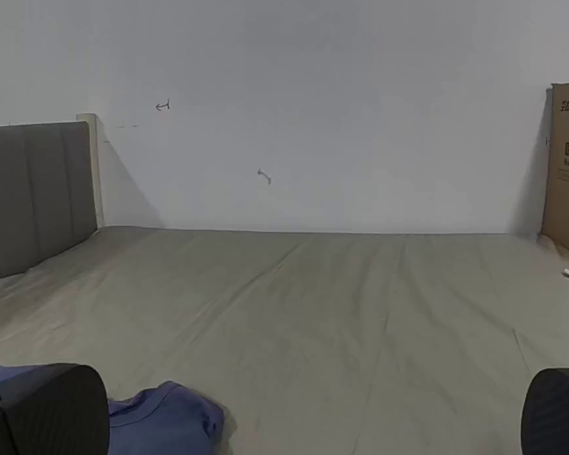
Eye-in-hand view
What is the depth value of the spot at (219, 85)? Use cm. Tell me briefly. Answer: The camera is 108.5 cm from the spot at (219, 85).
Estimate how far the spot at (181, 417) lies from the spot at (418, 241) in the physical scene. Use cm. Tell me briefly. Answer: roughly 83.1 cm
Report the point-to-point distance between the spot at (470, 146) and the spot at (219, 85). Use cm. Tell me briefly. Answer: It comes to 80.0 cm.
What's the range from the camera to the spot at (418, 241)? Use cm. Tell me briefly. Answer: 102.3 cm or so.
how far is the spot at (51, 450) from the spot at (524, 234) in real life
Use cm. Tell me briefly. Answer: Close to 130.0 cm.
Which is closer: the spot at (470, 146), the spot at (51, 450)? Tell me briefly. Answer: The spot at (51, 450) is in front.
